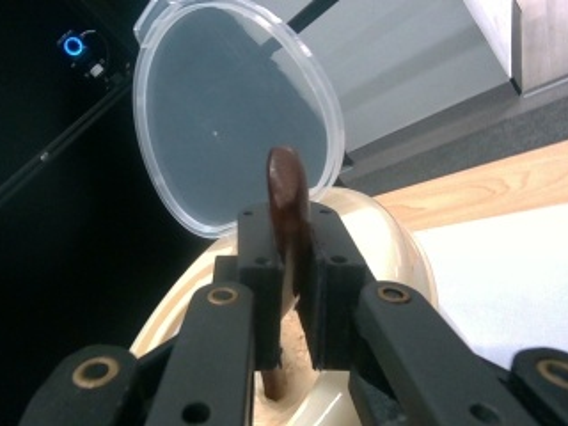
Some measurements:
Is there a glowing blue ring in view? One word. Yes
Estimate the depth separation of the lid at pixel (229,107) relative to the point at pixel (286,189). Around 123 mm deeper.
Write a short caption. Robot gripper holding a brown utensil over an open container
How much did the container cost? The photo doesn't show what the container cost, so I can't tell.
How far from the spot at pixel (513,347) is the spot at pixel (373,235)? Just about 151 mm.
